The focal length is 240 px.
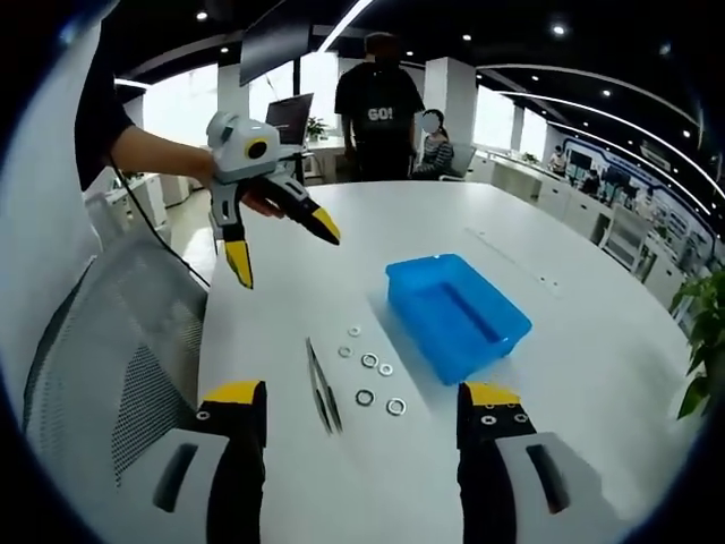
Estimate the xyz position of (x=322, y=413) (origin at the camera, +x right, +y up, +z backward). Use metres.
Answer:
(-0.040, -0.129, -0.199)

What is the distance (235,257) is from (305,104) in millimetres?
828

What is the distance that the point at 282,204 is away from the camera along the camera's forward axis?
274mm

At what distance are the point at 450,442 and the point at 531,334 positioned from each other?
207mm

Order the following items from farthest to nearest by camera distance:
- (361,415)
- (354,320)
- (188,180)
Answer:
(188,180) > (354,320) > (361,415)

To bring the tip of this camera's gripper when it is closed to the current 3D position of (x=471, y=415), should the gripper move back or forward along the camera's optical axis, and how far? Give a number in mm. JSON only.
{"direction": "back", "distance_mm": 59}

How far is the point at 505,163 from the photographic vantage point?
2503 millimetres

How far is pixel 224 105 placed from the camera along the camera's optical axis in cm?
282.7

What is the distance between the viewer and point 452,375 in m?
0.21

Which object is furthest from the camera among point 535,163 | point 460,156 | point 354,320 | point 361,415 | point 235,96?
point 535,163

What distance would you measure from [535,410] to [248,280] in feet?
1.16

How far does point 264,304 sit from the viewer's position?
31.7cm

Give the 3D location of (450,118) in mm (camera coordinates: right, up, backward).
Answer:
(1485, 2732, -3268)

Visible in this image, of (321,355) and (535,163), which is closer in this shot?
(321,355)

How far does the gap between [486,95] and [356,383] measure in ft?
19.25

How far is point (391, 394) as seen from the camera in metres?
0.22

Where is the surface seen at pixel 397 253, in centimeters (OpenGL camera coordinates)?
(6.1, 4.4, -44.1)

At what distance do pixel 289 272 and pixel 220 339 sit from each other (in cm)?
16.2

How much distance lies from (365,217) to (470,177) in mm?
3220

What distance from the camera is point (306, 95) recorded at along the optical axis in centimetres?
71.7

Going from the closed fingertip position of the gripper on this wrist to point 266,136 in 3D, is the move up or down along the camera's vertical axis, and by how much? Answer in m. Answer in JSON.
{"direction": "up", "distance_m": 0.209}

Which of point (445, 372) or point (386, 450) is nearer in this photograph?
point (386, 450)

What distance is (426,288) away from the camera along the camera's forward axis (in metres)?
0.35

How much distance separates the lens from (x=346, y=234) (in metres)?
0.50

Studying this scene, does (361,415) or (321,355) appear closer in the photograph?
(361,415)

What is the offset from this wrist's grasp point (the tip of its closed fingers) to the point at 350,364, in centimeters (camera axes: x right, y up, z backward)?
(-1.9, -3.3, -12.3)

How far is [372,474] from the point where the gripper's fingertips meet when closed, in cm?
10.8
